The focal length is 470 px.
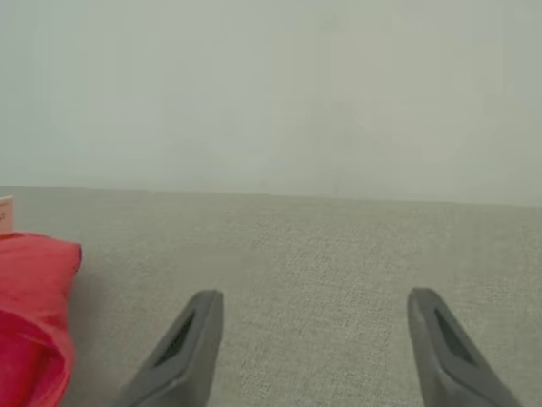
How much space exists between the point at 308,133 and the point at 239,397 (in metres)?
0.40

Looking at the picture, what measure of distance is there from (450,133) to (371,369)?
35.5cm

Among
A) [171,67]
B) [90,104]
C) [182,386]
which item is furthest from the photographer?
[90,104]

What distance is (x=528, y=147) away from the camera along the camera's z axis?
0.47 metres

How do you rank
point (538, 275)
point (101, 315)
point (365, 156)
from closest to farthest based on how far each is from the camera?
point (538, 275), point (101, 315), point (365, 156)

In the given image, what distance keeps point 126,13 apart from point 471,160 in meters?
0.43

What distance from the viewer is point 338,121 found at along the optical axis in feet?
1.77

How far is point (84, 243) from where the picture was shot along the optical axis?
378 millimetres

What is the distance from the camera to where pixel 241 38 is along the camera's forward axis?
54.0 centimetres

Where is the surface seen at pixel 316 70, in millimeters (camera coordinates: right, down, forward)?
(50, -144, 523)

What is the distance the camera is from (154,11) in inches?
22.32

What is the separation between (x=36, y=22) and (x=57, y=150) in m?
0.18

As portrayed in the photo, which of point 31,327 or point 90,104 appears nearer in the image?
point 31,327

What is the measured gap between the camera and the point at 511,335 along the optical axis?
0.692 ft

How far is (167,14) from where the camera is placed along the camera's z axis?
56.3 cm

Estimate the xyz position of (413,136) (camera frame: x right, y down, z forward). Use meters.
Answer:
(0.157, -0.074, 0.511)

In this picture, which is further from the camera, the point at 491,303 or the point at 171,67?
the point at 171,67

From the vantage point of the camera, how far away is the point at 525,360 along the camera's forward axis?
0.20 m

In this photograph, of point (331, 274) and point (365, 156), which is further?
point (365, 156)

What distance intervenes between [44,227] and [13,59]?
14.30 inches

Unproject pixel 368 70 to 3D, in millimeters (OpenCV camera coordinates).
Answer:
(102, -140, 499)

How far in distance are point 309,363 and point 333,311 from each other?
0.131 ft

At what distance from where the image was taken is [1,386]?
184 millimetres
